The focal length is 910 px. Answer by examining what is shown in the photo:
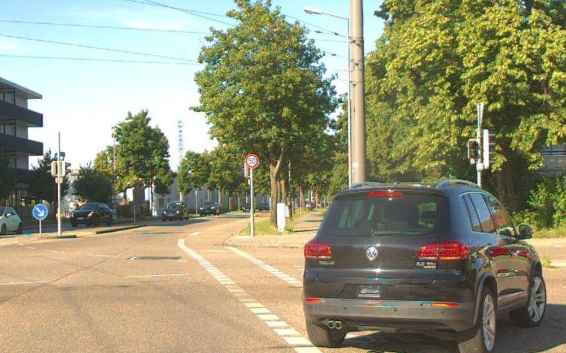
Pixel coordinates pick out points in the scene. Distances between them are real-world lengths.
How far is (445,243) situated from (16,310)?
6706 millimetres

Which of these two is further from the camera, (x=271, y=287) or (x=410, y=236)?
(x=271, y=287)

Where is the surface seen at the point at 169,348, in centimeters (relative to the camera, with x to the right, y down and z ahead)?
(-116, 169, 928)

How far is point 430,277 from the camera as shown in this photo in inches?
319

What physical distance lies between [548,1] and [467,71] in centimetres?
637

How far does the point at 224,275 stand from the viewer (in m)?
18.0

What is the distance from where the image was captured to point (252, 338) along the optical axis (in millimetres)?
9795

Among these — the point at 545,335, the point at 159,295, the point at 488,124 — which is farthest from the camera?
the point at 488,124

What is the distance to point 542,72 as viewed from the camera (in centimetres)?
3011

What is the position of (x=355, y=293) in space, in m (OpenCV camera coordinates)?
(0.68, 1.04, 8.50)

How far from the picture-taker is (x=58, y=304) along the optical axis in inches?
513

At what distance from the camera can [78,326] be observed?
1081cm

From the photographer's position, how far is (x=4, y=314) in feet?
39.2

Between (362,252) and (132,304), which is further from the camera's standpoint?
(132,304)

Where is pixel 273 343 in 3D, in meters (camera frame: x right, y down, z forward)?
(-0.10, 1.68, 9.57)

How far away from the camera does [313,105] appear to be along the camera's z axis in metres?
53.7

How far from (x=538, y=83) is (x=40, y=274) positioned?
2038cm

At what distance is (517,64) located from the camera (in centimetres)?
3059

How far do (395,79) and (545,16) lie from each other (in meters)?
5.53

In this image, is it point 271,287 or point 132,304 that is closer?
point 132,304

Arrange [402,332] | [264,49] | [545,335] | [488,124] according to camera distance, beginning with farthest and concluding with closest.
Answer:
[264,49]
[488,124]
[545,335]
[402,332]

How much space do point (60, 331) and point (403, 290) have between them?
4286 millimetres

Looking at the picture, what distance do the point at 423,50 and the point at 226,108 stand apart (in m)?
20.1
